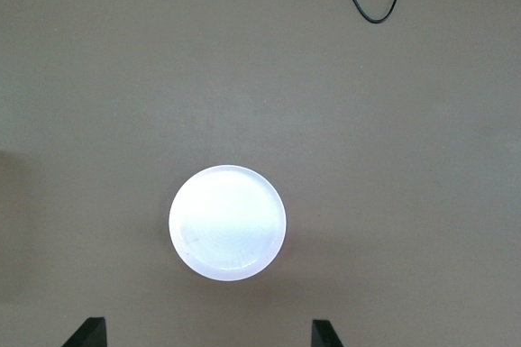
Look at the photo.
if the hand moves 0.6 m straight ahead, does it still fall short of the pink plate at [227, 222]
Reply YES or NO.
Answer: NO
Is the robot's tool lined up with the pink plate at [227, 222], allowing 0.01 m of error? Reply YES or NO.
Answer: NO
